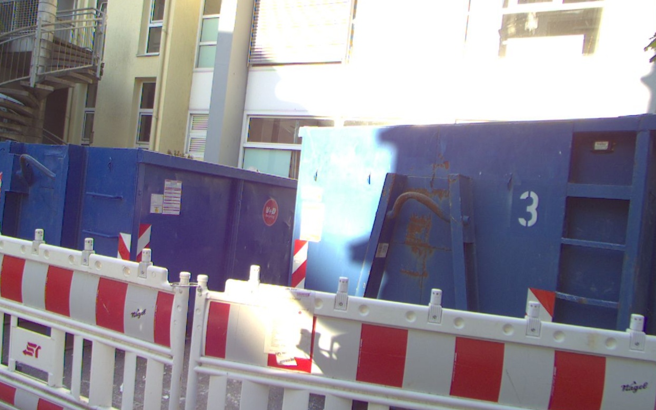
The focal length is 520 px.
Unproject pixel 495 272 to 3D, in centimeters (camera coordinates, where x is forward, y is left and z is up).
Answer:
(335, -102, -40)

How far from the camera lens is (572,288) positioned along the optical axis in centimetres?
326

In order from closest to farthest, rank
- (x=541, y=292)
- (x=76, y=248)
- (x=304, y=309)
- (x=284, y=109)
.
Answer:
(x=541, y=292) → (x=76, y=248) → (x=304, y=309) → (x=284, y=109)

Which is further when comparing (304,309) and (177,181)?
(304,309)

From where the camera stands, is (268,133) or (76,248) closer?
(76,248)

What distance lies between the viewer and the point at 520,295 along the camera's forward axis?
327 centimetres

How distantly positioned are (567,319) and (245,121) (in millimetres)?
9560

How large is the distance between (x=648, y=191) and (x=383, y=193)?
61.1 inches

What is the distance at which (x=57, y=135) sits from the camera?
45.7ft

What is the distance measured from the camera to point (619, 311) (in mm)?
2996

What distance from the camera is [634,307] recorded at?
294cm

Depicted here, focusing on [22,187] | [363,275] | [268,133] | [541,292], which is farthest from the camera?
[268,133]

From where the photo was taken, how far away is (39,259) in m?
4.59

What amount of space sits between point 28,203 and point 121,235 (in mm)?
1453

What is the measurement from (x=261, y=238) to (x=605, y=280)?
3336 mm

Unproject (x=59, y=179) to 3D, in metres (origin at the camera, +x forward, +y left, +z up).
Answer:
(4.19, 2.29, 0.21)

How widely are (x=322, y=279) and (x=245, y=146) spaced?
322 inches

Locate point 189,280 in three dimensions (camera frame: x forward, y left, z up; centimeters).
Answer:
(467, 128, -67)

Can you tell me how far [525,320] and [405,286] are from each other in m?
0.78

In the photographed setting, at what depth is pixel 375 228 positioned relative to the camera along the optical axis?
383cm

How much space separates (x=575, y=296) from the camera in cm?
323

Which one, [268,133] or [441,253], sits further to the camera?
[268,133]

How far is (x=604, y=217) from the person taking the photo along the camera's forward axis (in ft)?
10.5
